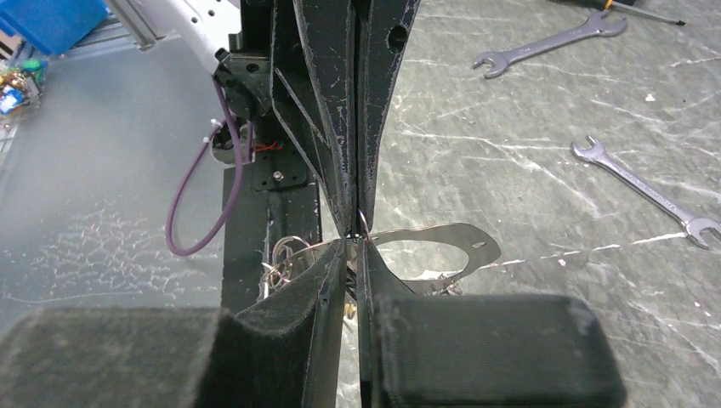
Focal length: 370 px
> Which has more distance from the camera: pixel (468, 82) or pixel (563, 178)?
pixel (468, 82)
> At what distance from the camera does pixel (555, 272) appear? In cm, please.
38.3 centimetres
> Is the camera closer to pixel (326, 190) than to pixel (182, 139)? Reply YES or NO.
YES
> what's the real distance pixel (564, 189) to pixel (326, 190)
In cm, please.
35.6 centimetres
> I'd like the distance from the camera to pixel (613, 131). In cm, please.
44.9 centimetres
> How far away does pixel (564, 189) sit from the point where this was shot? In cm, please.
42.4 centimetres
> Pixel (613, 131) from pixel (555, 272), distance? In cm, please.
20.3 centimetres
